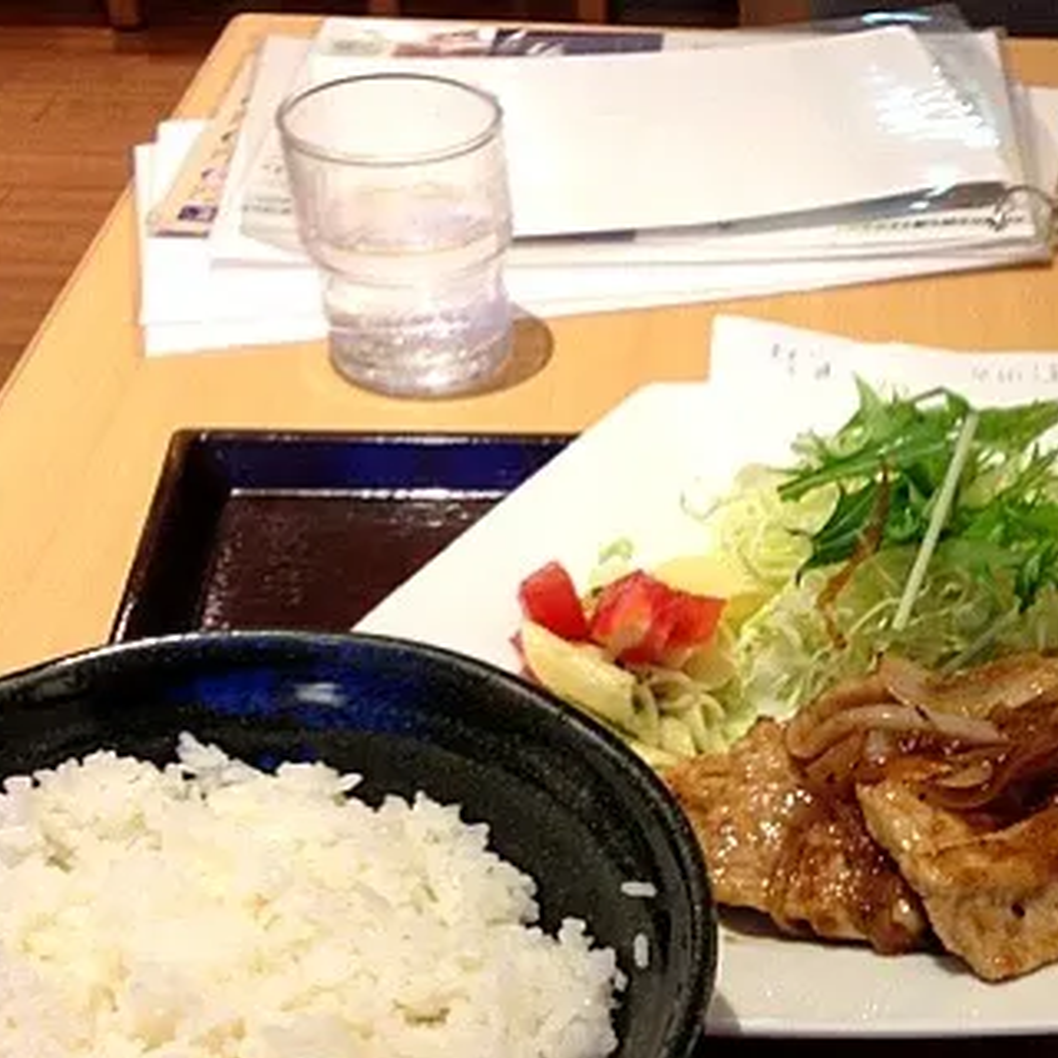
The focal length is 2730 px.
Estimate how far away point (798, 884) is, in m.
0.55
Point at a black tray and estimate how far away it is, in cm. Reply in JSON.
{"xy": [395, 520], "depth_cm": 67.6}
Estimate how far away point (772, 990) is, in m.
0.53
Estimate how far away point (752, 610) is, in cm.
64.4
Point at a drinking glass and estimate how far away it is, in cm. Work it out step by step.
Location: (405, 229)
Edges: (371, 77), (441, 395)
Size in the image = √((441 - 371)² + (395 - 77)²) = 326 px
True size ≈ 8.8 cm
Depth = focal length × true size / size in the image = 2730 × 8.8 / 326 = 73.7 cm
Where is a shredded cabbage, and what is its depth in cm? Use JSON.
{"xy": [894, 527], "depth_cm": 64.1}
